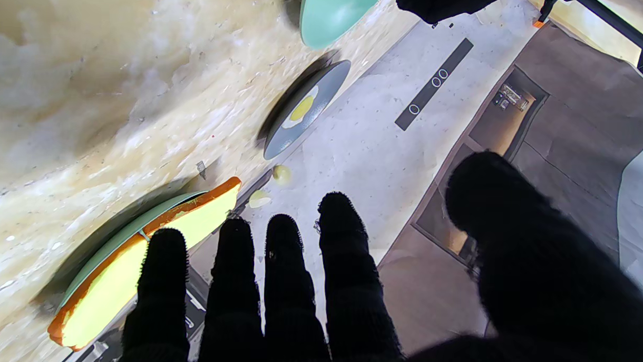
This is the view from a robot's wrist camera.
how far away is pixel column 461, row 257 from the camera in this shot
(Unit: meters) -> I'd estimate 0.688 meters.
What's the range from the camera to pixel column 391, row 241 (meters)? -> Roughly 0.670 meters from the viewpoint.
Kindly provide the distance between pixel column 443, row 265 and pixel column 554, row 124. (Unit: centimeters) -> Just about 58.1 centimeters.
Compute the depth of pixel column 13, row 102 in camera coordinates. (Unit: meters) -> 0.095 meters or so.
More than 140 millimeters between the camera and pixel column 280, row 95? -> Yes.
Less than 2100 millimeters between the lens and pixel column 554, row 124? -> Yes.
